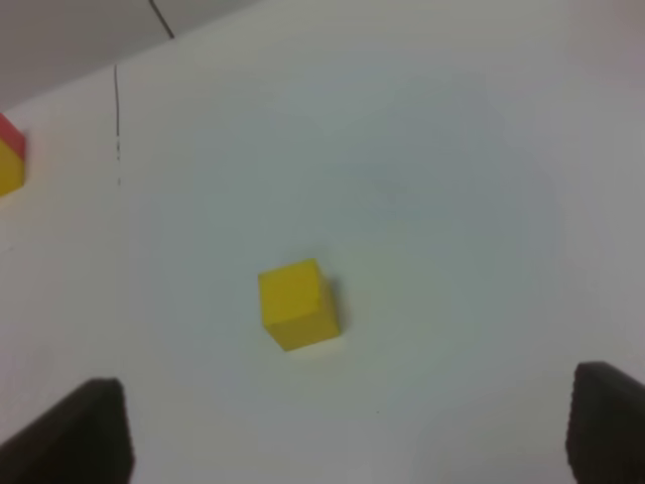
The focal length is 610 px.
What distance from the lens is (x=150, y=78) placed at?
0.673m

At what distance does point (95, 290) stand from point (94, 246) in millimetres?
50

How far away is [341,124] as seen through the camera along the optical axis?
0.551 meters

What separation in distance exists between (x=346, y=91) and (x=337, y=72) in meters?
0.033

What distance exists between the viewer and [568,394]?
1.184ft

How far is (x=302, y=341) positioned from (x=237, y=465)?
3.48 inches

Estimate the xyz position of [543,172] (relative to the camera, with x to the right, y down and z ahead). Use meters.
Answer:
(0.169, -0.055, 0.462)

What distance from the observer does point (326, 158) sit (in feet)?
1.739

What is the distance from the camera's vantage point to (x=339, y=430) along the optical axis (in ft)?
1.253

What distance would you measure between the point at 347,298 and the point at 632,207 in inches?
8.18

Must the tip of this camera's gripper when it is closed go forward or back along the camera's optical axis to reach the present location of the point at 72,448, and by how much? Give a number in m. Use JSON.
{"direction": "back", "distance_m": 0.024}

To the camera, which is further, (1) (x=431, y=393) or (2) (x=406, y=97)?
(2) (x=406, y=97)

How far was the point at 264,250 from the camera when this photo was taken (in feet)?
1.592

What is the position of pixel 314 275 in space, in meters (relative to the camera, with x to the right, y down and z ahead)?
(-0.004, 0.020, 0.398)

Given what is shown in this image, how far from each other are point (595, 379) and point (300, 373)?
12.44 inches

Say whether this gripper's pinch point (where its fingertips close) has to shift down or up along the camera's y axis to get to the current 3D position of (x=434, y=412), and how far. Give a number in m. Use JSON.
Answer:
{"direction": "down", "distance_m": 0.072}

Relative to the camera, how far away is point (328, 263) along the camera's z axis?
18.16 inches

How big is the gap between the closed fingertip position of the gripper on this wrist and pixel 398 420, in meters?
0.271

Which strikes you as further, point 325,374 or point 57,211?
point 57,211

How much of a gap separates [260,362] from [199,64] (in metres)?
0.380

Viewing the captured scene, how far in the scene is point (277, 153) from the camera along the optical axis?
1.802 ft

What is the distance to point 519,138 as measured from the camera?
48.8 centimetres

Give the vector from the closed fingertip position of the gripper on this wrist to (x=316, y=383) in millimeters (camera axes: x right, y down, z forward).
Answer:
(-7, 61, 285)

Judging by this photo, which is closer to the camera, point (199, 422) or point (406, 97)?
point (199, 422)

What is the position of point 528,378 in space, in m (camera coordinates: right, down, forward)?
(0.127, 0.081, 0.372)
